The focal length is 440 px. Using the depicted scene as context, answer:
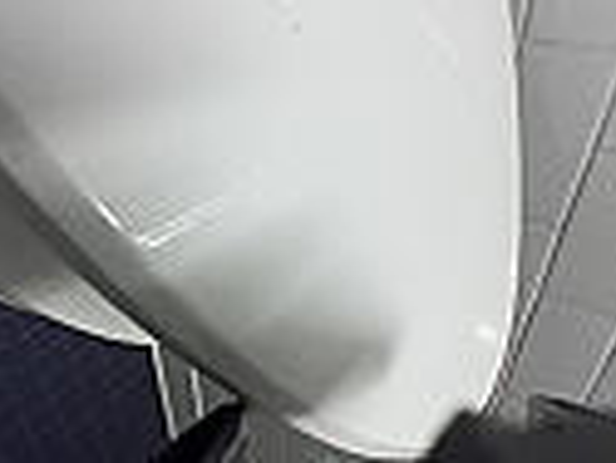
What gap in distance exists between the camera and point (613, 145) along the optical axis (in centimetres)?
35.7

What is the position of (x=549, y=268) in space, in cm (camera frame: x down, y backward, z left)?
(3.6, -42.6, -23.6)

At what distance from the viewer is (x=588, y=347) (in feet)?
1.43

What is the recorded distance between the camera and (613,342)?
42.3 centimetres

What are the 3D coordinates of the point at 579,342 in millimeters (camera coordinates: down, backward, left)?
(113, -441, -276)

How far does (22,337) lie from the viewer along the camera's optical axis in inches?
24.66

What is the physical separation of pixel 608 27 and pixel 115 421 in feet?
2.92

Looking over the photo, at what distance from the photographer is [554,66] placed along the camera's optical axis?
0.35 meters

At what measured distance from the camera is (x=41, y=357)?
0.66 m

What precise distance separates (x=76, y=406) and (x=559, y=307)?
0.72 meters

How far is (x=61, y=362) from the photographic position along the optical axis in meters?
0.68

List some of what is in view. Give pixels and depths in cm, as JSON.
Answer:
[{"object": "dark floor", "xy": [7, 371], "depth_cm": 61.9}]

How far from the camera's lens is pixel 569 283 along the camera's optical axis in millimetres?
423

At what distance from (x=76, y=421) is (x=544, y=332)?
0.72 metres
